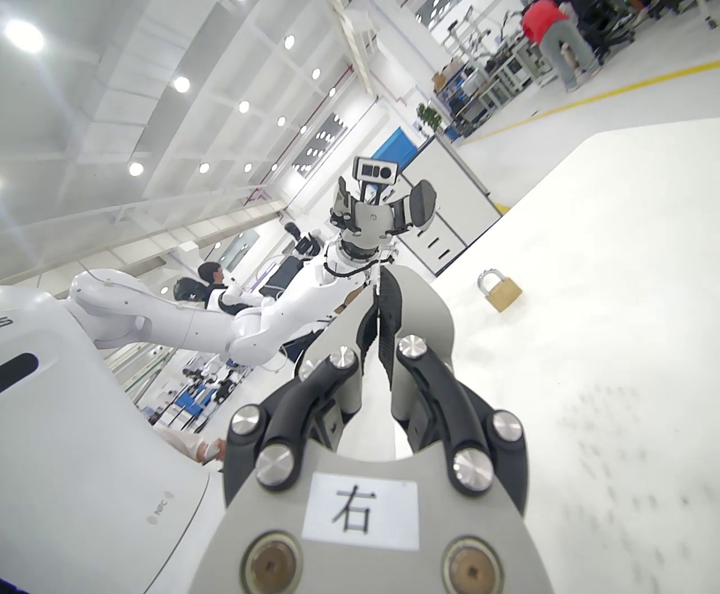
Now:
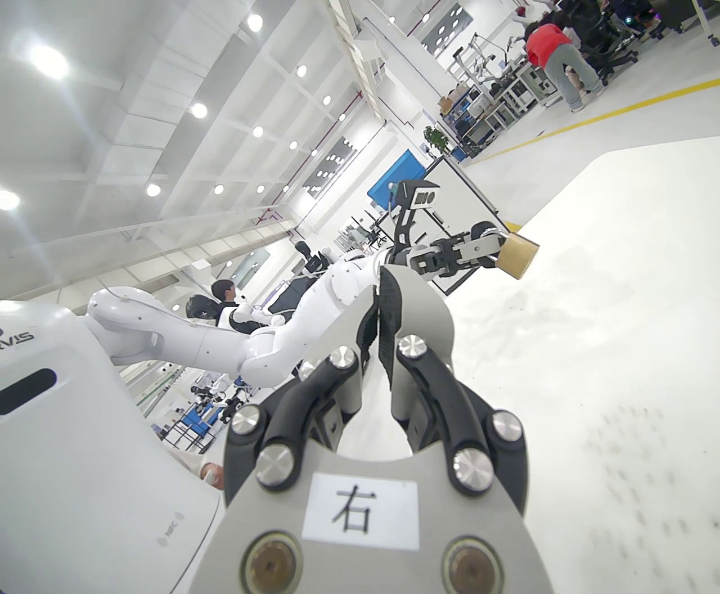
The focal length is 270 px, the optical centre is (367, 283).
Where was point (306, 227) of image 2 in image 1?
[296, 208]
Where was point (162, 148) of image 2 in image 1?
[143, 125]
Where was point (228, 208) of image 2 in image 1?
[214, 188]
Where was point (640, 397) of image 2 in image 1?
[615, 376]
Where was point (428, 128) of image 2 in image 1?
[421, 105]
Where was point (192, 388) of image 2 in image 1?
[184, 370]
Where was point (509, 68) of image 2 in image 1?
[505, 44]
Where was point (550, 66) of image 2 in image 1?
[546, 43]
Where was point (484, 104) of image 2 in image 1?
[479, 81]
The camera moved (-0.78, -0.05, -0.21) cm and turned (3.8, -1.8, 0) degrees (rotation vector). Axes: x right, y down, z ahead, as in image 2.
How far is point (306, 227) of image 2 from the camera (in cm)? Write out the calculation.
In image 1: (296, 208)
Lens distortion: small
Corrected for the turn = (296, 208) rotated by (-3.8, 1.8, 0) degrees = (306, 227)
Parallax in x = 306 - 306 = 0 px, too small to triangulate
Depth by eye ≈ 648.8 cm
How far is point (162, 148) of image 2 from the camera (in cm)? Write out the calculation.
In image 1: (143, 125)
Lens distortion: too large to triangulate
Depth by eye ≈ 330.8 cm
